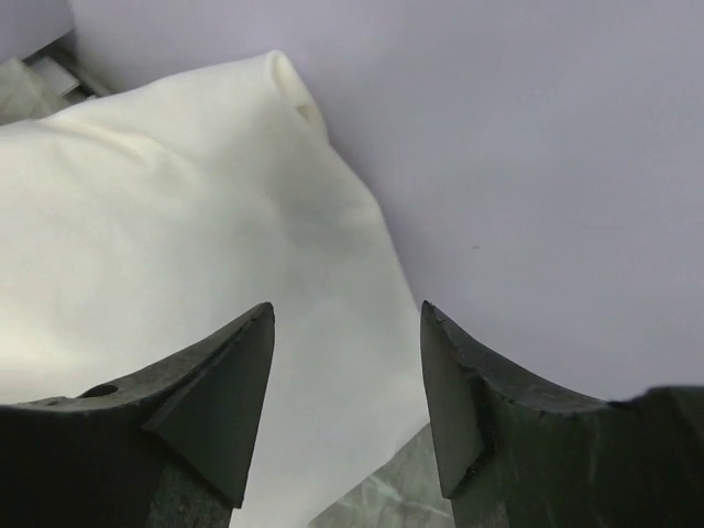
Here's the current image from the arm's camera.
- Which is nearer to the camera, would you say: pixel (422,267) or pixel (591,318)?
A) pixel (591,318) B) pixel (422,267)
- A) pixel (591,318)
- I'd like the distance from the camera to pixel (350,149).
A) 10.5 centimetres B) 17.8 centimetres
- B) 17.8 centimetres
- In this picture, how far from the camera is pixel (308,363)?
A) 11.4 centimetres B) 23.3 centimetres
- B) 23.3 centimetres
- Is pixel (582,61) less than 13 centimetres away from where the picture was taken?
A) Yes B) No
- A) Yes
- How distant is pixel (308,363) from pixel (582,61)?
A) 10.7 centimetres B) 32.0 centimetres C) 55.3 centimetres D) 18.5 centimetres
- D) 18.5 centimetres
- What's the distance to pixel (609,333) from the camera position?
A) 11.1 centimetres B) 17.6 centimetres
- B) 17.6 centimetres
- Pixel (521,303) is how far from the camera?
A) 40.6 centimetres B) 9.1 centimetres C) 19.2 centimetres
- C) 19.2 centimetres
